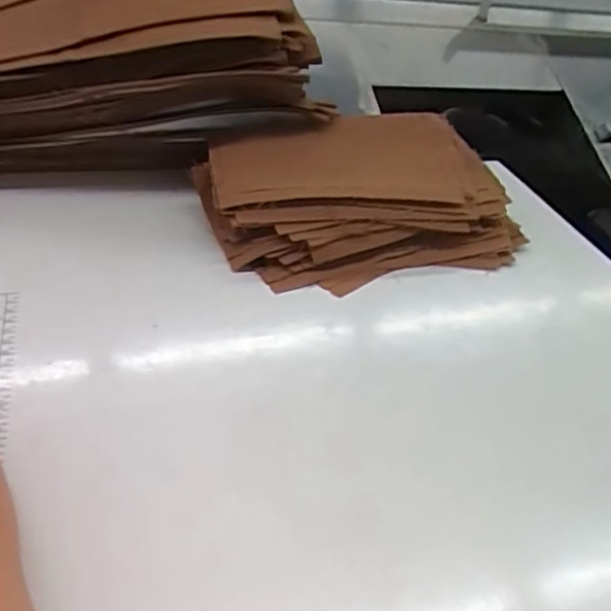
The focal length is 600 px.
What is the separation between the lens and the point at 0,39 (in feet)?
1.697

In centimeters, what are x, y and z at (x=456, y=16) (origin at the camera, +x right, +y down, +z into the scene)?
(24.5, -47.0, 97.2)

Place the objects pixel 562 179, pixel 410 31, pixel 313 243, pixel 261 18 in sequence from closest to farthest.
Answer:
pixel 313 243 → pixel 261 18 → pixel 410 31 → pixel 562 179

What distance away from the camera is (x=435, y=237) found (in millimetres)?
497

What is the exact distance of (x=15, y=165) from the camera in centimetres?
51.4

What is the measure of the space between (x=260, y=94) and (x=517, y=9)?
28.77 inches

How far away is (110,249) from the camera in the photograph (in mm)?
459

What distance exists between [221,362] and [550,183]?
1.694 meters

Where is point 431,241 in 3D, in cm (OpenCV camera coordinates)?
(10.5, -5.3, 49.6)

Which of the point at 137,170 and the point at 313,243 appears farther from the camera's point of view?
the point at 137,170

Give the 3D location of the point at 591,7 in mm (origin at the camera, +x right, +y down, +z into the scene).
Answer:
(507, -527, 1057)

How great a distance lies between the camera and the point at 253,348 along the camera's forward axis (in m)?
0.469

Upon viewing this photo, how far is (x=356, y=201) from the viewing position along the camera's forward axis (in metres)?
0.475

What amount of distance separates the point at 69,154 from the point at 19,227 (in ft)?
0.304

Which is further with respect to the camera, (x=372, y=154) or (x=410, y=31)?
(x=410, y=31)

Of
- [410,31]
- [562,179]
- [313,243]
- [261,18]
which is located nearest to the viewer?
[313,243]

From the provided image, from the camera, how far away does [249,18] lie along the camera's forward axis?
1.652ft

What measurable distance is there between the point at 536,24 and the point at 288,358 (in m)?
0.880

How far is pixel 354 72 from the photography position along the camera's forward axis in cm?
82.1

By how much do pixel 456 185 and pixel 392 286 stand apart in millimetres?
114

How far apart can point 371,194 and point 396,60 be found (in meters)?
0.455

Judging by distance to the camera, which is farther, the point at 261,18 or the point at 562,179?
the point at 562,179

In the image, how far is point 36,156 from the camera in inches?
20.05
